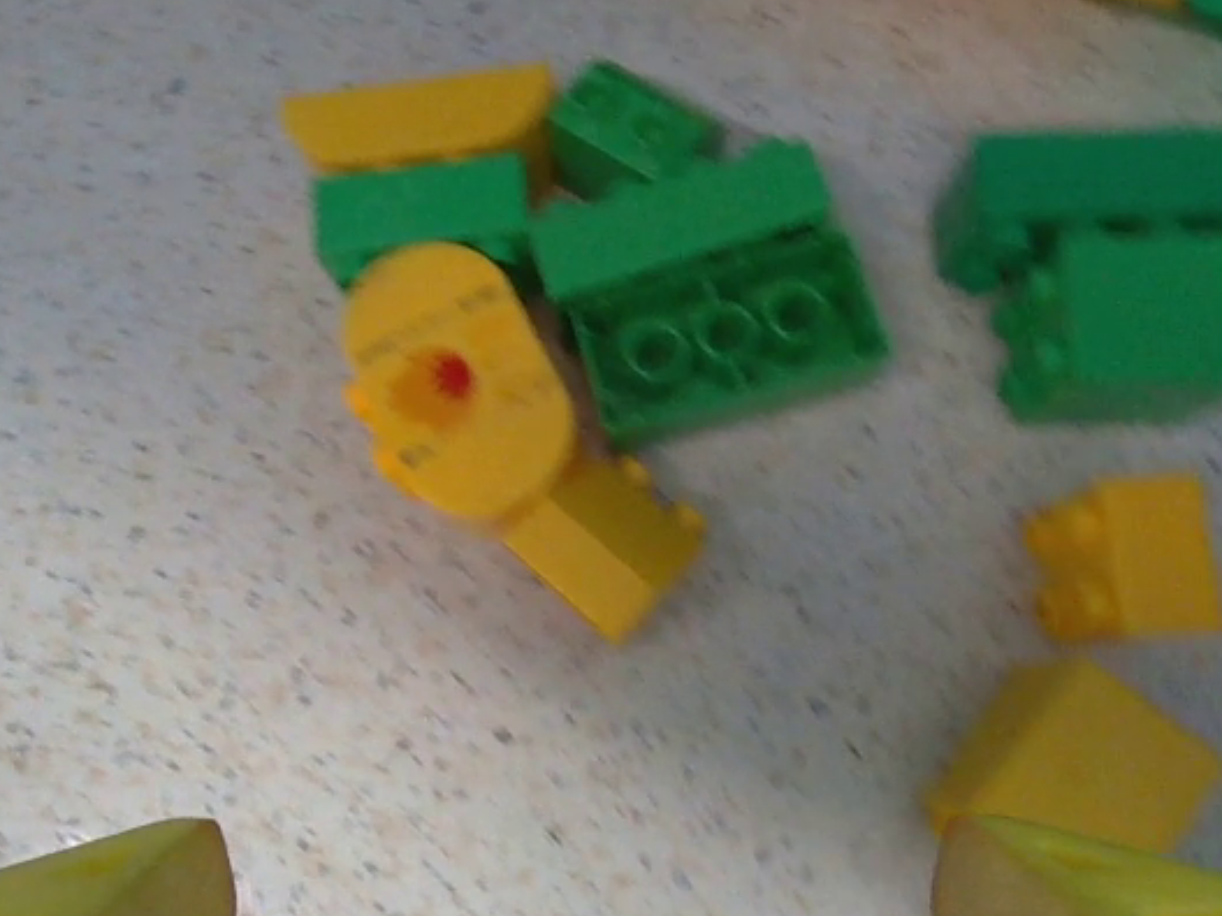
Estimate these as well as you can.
If this photo were mirrored by mistake, on which side of the larger green brick @ [1137, 328] would the small green brick @ [617, 131] appear, right or left? Right
Would the small green brick @ [617, 131] have a bigger row number than the larger green brick @ [1137, 328] in an image array where row 0 is the top? No
If the arms must not cross, with one working from the image's left and the other from its right, which object goes to the right arm, the small yellow brick @ [1123, 553] or the small green brick @ [617, 131]? The small yellow brick
If the image were rotated by two quarter turns, would the larger green brick @ [1137, 328] sit on the right or left? Left
